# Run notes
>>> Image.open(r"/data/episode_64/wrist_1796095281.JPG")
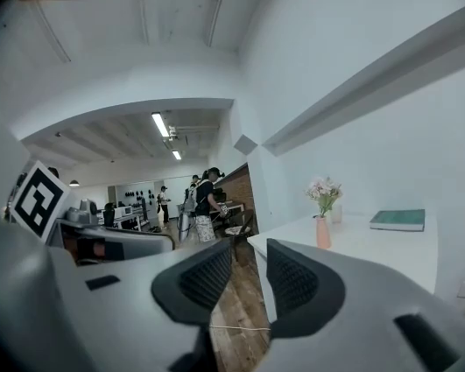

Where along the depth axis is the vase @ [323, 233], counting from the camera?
The depth is 44.1 cm.
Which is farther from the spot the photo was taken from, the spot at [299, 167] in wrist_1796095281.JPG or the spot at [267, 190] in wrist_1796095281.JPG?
I think the spot at [267, 190] in wrist_1796095281.JPG.
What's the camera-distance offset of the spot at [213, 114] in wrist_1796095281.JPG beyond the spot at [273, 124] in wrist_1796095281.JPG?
211.1 cm more distance.
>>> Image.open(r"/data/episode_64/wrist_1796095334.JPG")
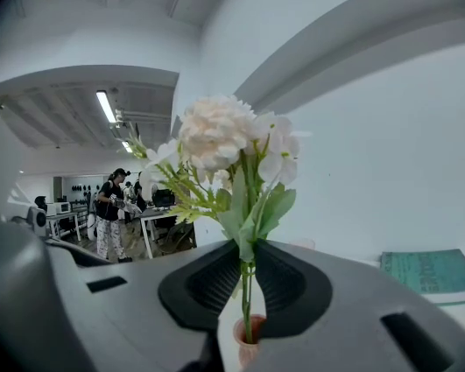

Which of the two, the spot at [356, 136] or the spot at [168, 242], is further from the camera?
The spot at [168, 242] is the farther one.
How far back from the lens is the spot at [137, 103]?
Roughly 242.6 cm.
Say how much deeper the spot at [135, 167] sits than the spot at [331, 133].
The spot at [135, 167] sits 406.2 cm further back.
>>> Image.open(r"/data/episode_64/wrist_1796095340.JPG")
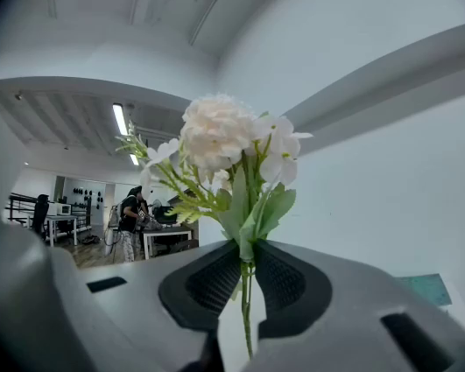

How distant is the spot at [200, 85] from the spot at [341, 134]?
Somewhere around 145.0 cm.
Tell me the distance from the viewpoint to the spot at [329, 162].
Maybe 46.0 cm.
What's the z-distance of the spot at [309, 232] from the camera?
Approximately 53.0 cm.
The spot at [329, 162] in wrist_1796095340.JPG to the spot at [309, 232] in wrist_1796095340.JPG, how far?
32.6 cm or so.
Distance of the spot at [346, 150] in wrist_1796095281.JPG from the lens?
Estimated at 61.3 cm.
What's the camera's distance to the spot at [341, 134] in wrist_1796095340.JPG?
It's about 41.0 cm away.
